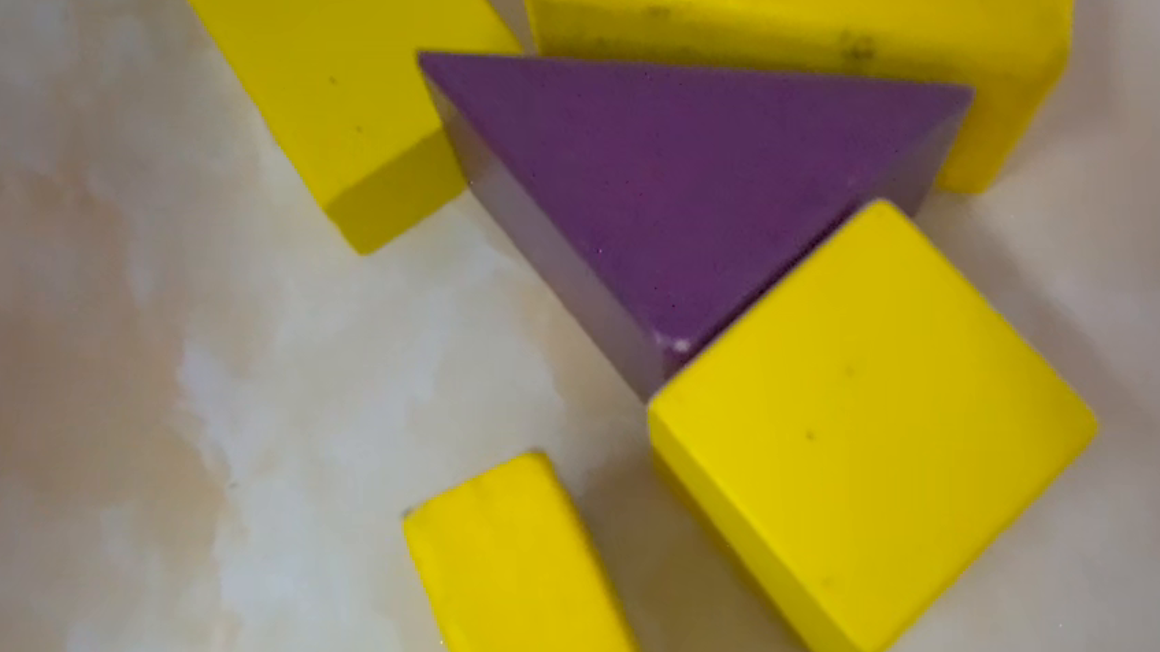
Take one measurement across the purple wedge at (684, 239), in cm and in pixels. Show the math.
Actual size ~ 3.0 cm
Opposite edges: (676, 372), (696, 66)
Size in the image = sqrt((696 - 676)**2 + (372 - 66)**2) = 307 px
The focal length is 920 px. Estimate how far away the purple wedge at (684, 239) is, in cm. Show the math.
Depth = focal length * actual size / size in the image = 920 * 3.0 / 307 = 9.0 cm
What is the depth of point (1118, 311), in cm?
11.7
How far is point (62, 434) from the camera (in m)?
0.113
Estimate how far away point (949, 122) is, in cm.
9.4
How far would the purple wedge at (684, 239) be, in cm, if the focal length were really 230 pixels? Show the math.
Depth = focal length * actual size / size in the image = 230 * 3.0 / 307 = 2.2 cm
